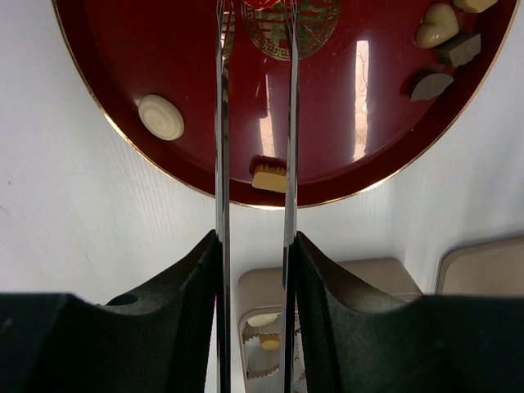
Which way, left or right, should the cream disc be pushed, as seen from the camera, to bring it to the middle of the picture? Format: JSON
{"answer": "right"}
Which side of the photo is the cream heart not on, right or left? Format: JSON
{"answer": "left"}
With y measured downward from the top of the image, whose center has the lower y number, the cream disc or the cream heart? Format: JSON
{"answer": "the cream heart"}
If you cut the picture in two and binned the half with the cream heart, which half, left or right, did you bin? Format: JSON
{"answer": "right"}
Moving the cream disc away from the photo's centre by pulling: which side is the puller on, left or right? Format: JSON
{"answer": "left"}
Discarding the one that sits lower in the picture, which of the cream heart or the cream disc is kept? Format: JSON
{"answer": "the cream heart"}
